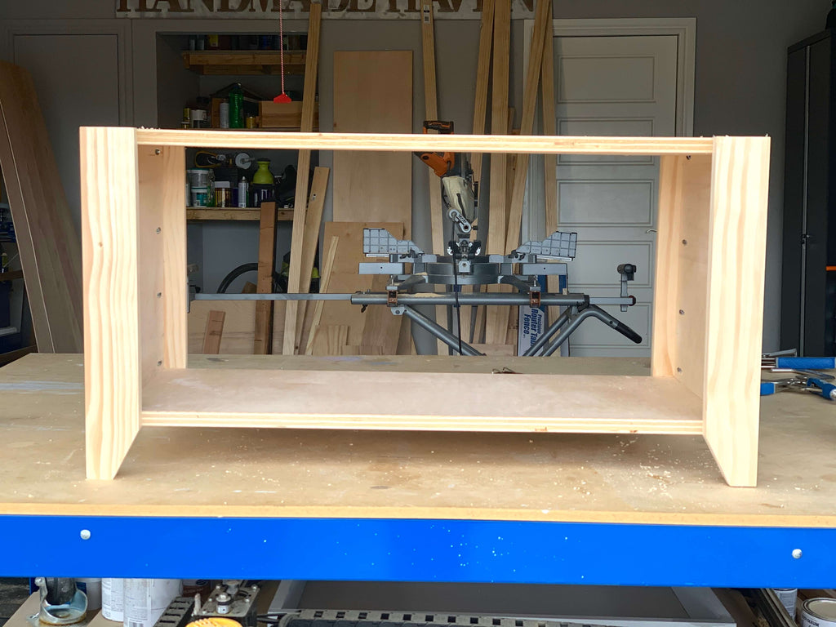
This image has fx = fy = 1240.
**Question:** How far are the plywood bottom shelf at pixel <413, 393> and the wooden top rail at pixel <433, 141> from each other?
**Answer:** 1.2 feet

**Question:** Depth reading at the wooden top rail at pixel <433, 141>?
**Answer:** 4.8 feet

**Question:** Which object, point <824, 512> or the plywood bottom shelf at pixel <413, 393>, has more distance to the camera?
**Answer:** the plywood bottom shelf at pixel <413, 393>

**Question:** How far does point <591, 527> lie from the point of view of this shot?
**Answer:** 4.6 feet

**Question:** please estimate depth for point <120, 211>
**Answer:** 4.8 feet

